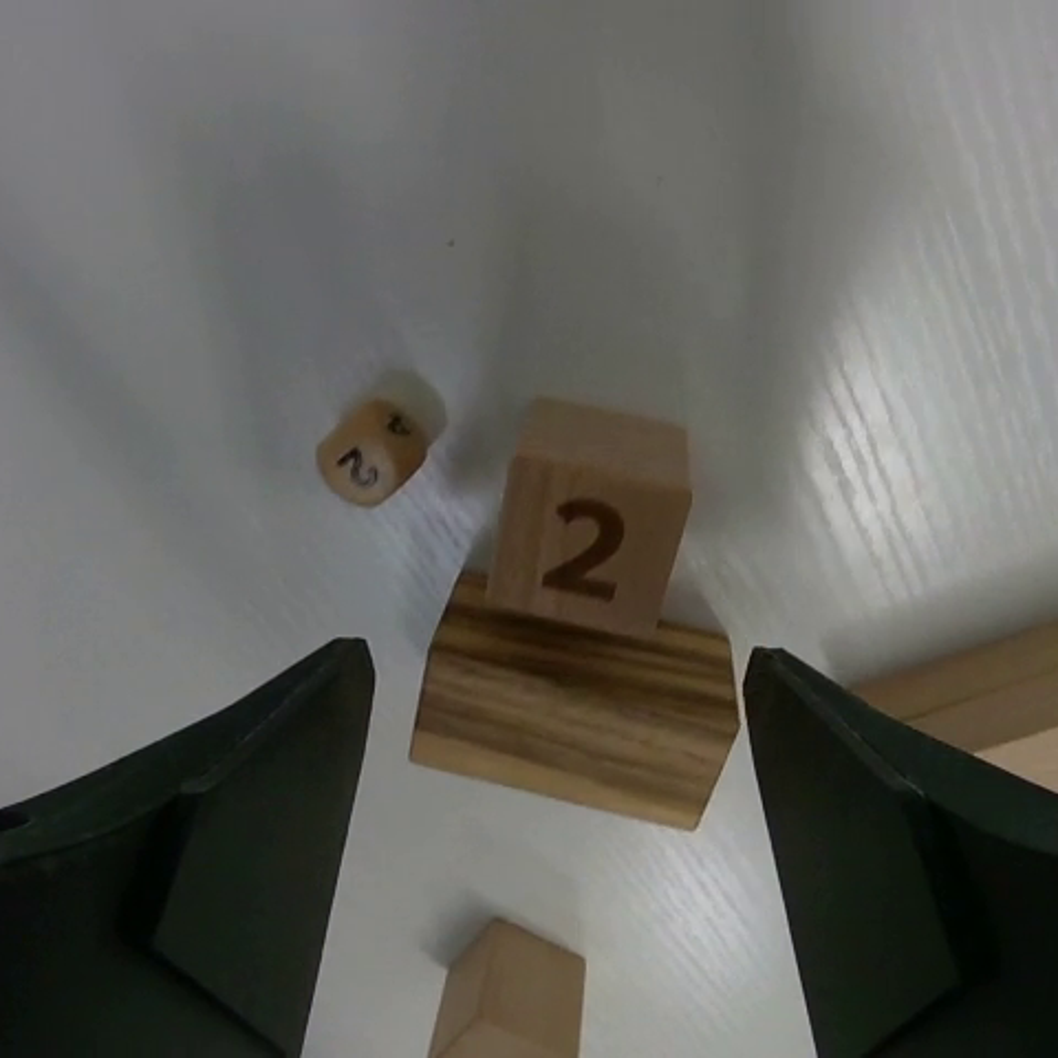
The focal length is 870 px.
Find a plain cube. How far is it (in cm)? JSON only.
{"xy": [508, 999], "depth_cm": 21.9}
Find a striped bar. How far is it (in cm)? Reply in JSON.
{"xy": [578, 715], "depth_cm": 16.3}
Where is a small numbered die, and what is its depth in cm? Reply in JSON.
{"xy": [371, 452], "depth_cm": 15.8}
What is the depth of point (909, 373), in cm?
15.5
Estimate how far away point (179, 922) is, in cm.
7.6
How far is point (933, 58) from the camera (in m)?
0.132
